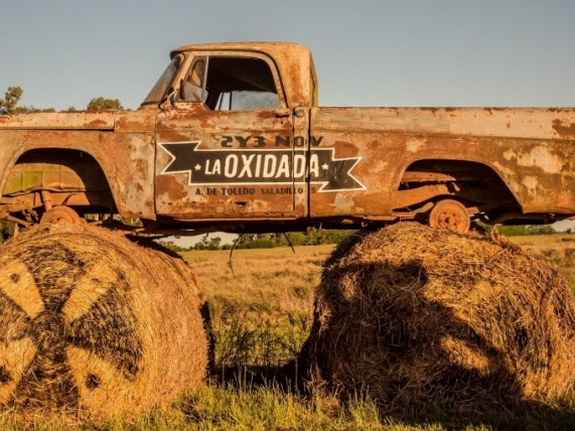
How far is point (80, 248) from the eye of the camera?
5825 mm

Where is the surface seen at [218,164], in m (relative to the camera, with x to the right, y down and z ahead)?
(-0.57, -0.42, 6.43)

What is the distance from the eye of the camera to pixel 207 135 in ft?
21.2

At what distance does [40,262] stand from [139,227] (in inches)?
59.8

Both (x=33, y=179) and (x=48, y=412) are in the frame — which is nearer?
(x=48, y=412)

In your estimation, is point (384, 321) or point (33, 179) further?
point (33, 179)

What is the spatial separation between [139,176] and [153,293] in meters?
1.10

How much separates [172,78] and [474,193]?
283cm

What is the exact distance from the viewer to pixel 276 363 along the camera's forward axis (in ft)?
27.8

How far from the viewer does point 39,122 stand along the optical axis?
6.56 m

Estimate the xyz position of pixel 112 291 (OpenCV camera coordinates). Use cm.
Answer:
(-127, 55, 566)

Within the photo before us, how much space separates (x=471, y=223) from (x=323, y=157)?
171 cm

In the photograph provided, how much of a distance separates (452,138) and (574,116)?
1.01 meters

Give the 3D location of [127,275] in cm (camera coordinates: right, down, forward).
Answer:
(-118, 44, 573)

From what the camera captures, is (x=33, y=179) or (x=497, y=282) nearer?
(x=497, y=282)

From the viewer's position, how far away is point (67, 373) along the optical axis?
5.54 metres

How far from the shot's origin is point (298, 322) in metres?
13.3

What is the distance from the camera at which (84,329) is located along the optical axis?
5.57 meters

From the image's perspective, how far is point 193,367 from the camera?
637cm

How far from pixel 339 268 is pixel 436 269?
73 centimetres

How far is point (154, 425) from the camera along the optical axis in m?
5.37
